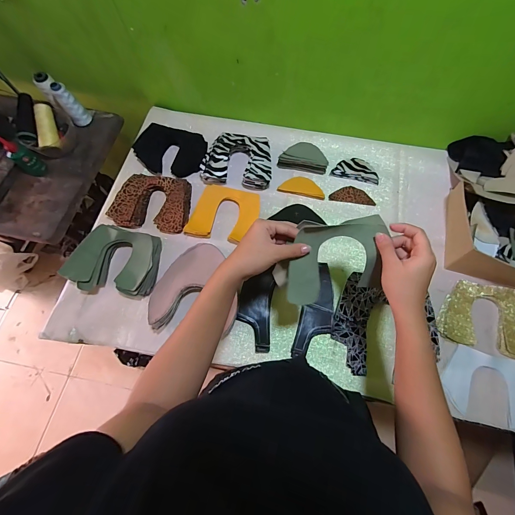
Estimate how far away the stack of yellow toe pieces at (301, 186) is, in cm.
68.4
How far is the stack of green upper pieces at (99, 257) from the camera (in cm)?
59.4
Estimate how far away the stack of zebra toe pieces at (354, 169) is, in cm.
70.0
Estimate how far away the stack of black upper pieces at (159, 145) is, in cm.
70.9
